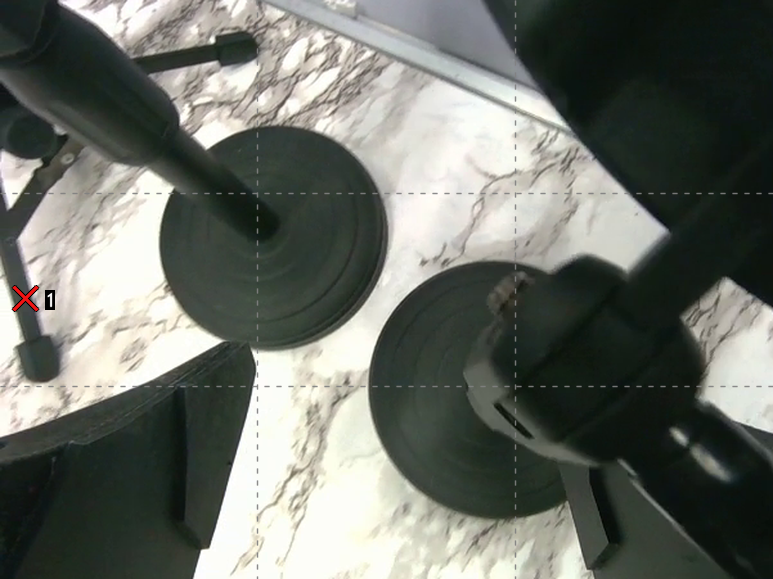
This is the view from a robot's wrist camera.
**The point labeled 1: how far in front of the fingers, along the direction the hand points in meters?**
0.066 m

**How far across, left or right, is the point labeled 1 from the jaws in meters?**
0.174 m to the left

